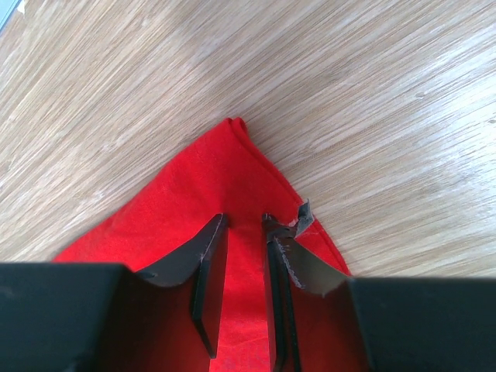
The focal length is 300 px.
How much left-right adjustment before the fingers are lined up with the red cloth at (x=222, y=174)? It's 0.010 m left.
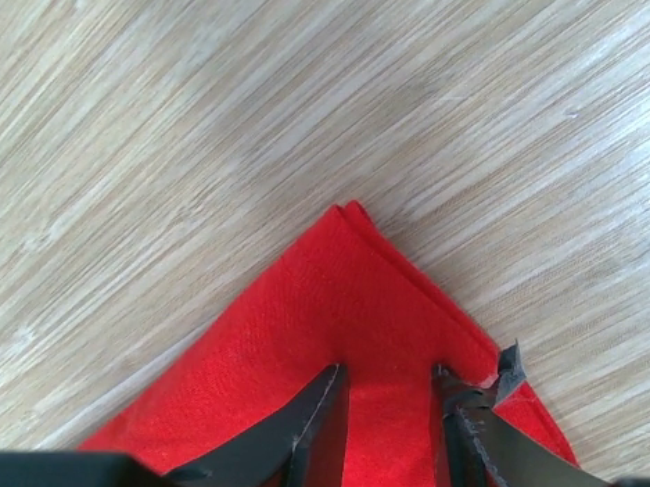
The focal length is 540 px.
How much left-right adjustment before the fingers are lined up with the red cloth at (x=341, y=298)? It's 0.012 m left.
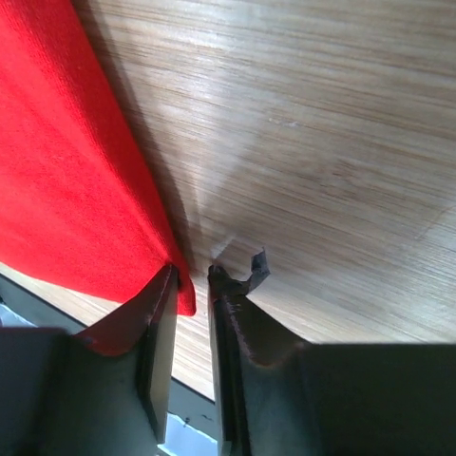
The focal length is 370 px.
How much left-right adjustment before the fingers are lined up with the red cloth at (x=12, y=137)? It's 0.067 m left.
